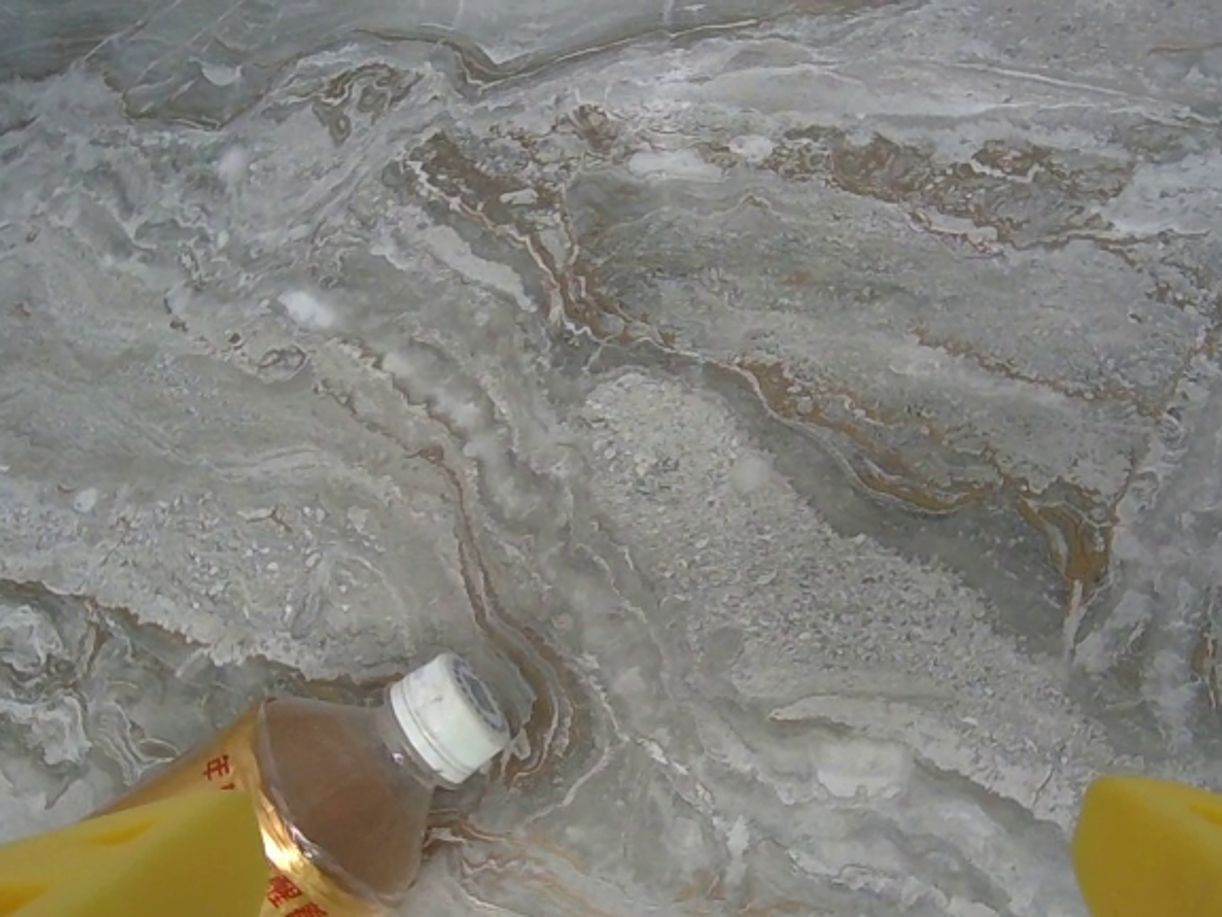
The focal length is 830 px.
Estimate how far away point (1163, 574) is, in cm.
21.8
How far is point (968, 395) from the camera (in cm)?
25.1
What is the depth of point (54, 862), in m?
0.073
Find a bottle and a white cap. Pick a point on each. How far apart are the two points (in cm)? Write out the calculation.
Bottle: pixel (340, 780), depth ≈ 19.9 cm
White cap: pixel (448, 712), depth ≈ 20.3 cm
Gap in the image plane ≈ 3.0 cm
Depth gap = 20.3 - 19.9 = 0.4 cm
Total distance = √(gap in the image plane² + depth gap²) = √(3.0² + 0.4²) = 3.0 cm
